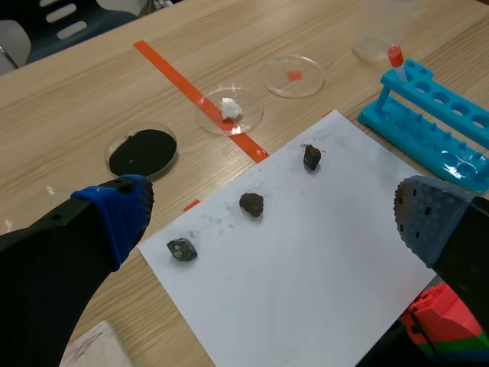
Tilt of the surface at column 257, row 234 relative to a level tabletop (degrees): 0
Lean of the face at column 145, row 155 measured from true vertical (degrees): 88
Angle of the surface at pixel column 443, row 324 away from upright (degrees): 6
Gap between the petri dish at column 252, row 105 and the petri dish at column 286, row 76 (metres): 0.026
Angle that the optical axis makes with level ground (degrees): 57
